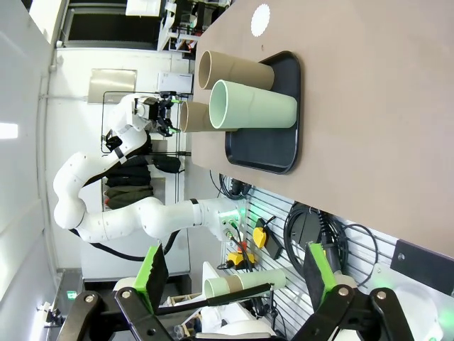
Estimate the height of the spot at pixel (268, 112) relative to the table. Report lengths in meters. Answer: 0.076 metres
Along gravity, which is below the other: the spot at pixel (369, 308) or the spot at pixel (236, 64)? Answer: the spot at pixel (236, 64)
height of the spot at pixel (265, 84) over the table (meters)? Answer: 0.025 metres
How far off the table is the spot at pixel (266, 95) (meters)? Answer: 0.078 metres
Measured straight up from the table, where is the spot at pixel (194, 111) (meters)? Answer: 0.146 metres
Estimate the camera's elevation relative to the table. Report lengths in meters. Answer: 0.330 metres
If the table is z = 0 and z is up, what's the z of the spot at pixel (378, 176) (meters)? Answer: 0.000 metres
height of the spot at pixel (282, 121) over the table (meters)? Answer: 0.037 metres
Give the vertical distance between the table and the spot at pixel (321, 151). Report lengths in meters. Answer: 0.000 metres
